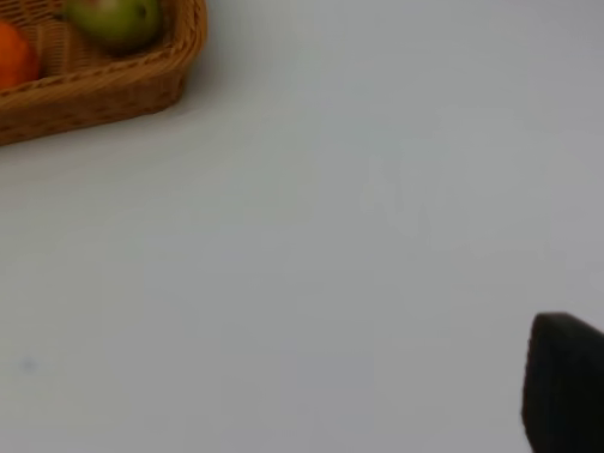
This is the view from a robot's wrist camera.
### The gripper needs to line up with the shallow orange-tan wicker basket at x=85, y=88; what side-to-side move does that take? Round it.
9 cm to the left

### What is the depth gap between the gripper fingertips and the shallow orange-tan wicker basket, along the approach direction only? Round it.
38 cm

